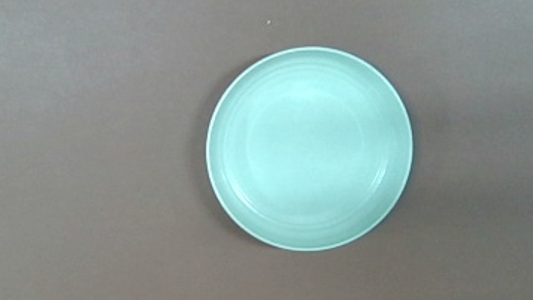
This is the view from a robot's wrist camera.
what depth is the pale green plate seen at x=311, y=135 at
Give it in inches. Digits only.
20.7

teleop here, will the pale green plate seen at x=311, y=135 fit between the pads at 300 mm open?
yes

